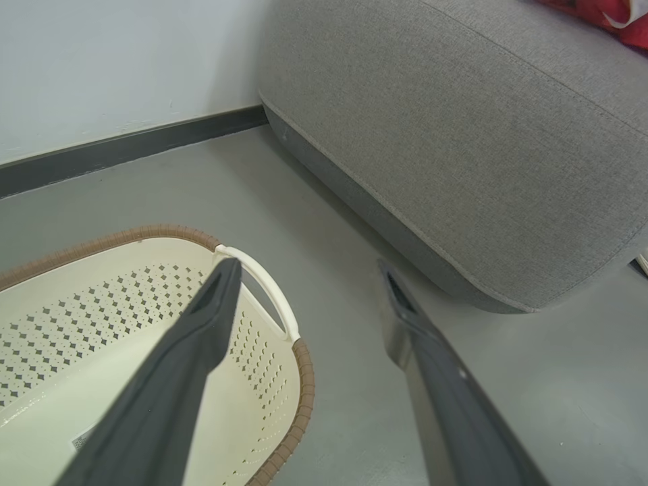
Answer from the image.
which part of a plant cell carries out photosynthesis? the chloroplast
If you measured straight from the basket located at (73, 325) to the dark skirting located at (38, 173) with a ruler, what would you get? 28.4 centimeters
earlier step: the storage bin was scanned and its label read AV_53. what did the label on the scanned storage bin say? the label read AV_53.
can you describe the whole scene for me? a cream plastic basket with a brown rim sits on a smooth grey floor, near a big grey fabric piece of furniture. behind them is a white wall with a dark strip along the bottom, and some red fabric shows at the top right. two dark gripper fingers reach in from the bottom.
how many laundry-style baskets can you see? there is one basket.
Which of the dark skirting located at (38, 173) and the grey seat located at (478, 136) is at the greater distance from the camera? The dark skirting
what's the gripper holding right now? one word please nothing
